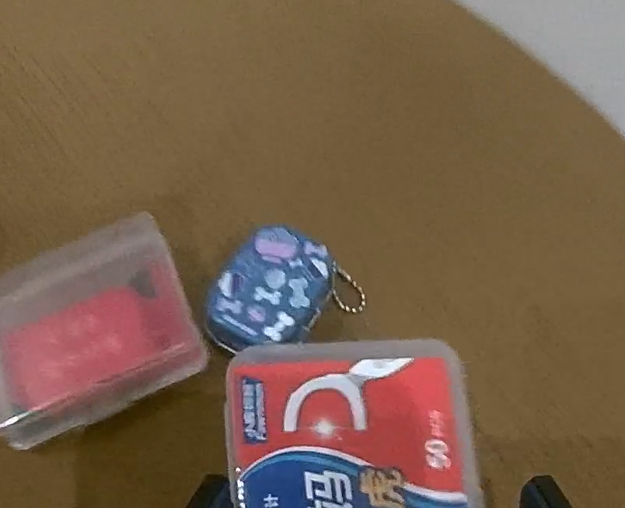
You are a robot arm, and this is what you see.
- estimated depth of the point at (349, 196) (millimetres): 252
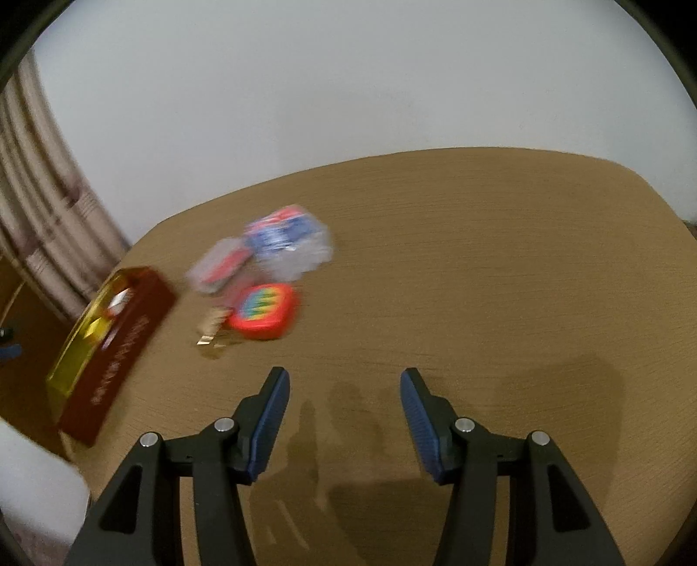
- estimated depth of the point at (277, 157) (millimetres): 493
